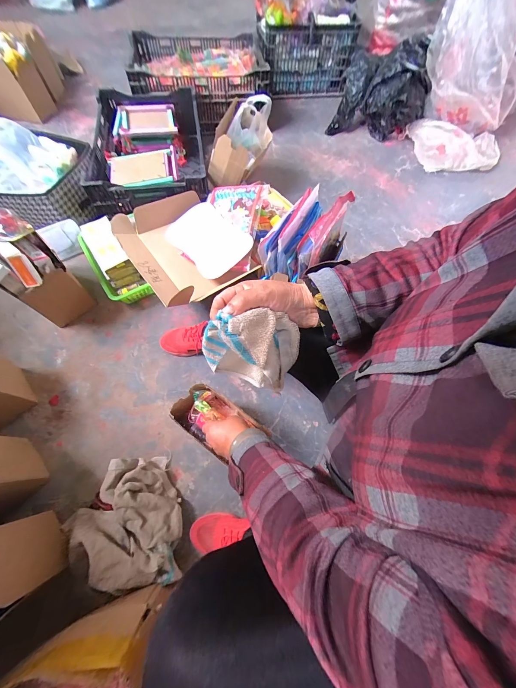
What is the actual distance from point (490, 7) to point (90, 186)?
1722mm

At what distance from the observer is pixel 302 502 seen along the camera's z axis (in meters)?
0.261

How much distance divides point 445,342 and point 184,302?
0.664 metres

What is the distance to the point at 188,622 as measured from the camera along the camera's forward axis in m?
0.234

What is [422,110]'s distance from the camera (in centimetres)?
135.6

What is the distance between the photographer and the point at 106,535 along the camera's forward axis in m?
0.530

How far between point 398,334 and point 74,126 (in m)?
1.767

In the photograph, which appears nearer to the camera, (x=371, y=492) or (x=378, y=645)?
(x=378, y=645)

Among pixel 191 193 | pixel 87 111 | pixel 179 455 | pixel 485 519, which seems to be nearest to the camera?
pixel 485 519

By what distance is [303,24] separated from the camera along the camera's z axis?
1.259 meters

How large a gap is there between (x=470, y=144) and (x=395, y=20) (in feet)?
2.313

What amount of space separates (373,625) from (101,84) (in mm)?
2552

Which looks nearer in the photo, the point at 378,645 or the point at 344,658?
the point at 378,645

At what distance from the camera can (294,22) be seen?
1.259m

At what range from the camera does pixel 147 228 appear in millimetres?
874

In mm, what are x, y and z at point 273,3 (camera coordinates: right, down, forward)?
(74, -1604, 1210)

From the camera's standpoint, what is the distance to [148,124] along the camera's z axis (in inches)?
42.36

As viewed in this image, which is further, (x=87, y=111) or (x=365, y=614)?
(x=87, y=111)

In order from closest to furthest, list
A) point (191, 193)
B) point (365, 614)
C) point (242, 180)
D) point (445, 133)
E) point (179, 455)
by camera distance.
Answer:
point (365, 614)
point (179, 455)
point (191, 193)
point (242, 180)
point (445, 133)

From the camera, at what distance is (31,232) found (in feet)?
2.256

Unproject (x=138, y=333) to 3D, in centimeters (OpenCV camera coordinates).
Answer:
(-38.7, -3.4, 82.9)

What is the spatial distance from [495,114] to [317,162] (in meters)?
0.960

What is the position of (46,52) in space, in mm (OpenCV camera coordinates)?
(-1098, -1519, 1336)
